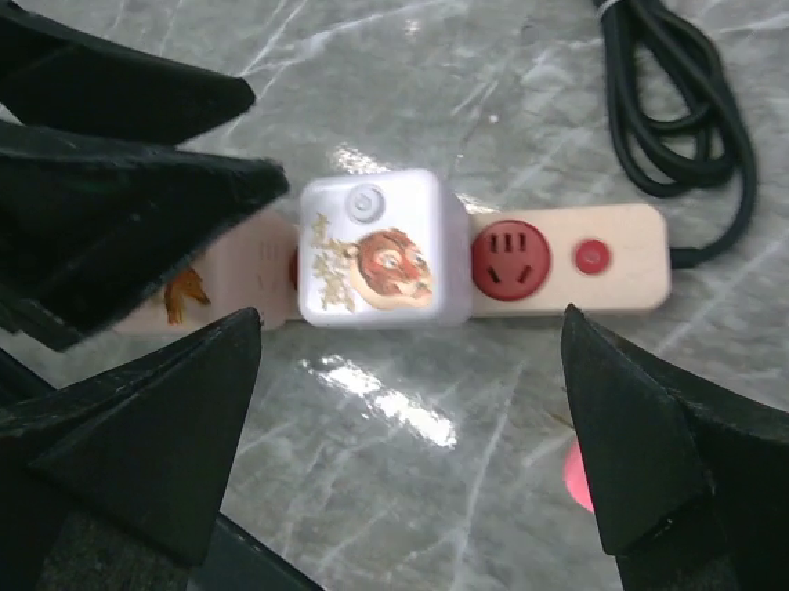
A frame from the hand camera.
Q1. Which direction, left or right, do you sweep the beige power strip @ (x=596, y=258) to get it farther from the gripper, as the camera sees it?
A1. right

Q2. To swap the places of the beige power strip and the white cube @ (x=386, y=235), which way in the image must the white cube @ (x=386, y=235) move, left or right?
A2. right

